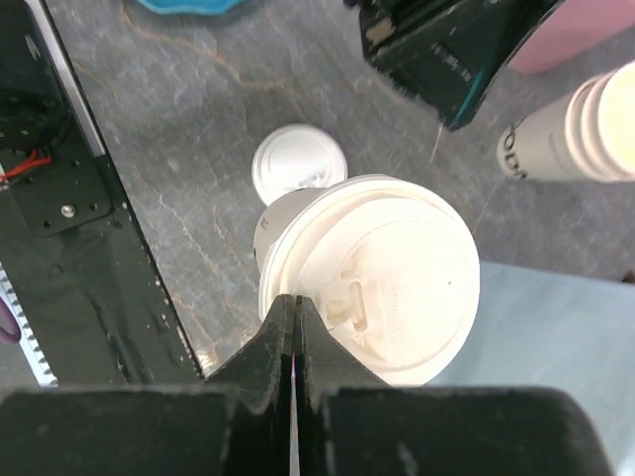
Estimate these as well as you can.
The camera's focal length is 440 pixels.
Tell me whether the surface at (607,422) is closer to the camera than the surface at (604,264). (Y/N) -> Y.
Is the surface at (382,263) nearer than 0.3 metres to the camera or not? (Y/N) -> Y.
Assess if the surface at (489,327) is at a larger distance from the camera than the surface at (492,100). (Y/N) -> N.
i need the depth for the surface at (172,57)
(in metres) Just the number. -> 0.399
Find the distance between the surface at (114,140) and the camera. (in metres) Just the number. -> 0.388
